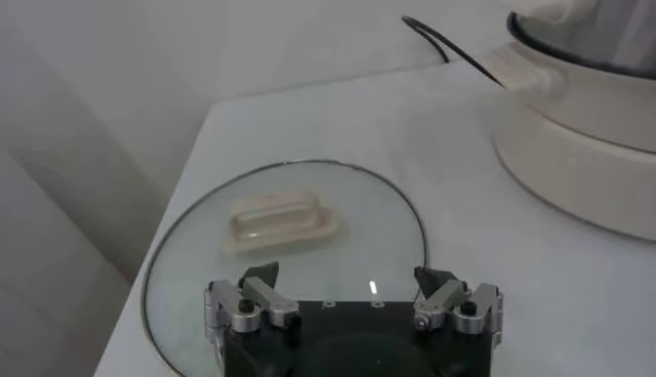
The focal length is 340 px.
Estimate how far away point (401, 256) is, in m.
0.298
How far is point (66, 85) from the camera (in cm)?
55.8
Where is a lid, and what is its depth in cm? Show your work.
Pixel: (352, 264)
Edges: (142, 309), (411, 205)
Span in the image = √((411 - 142)² + (309 - 205)²) = 288 px
True span ≈ 26.8 cm
Depth = focal length × true span / span in the image = 340 × 26.8 / 288 = 31.6 cm
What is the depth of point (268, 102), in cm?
58.5
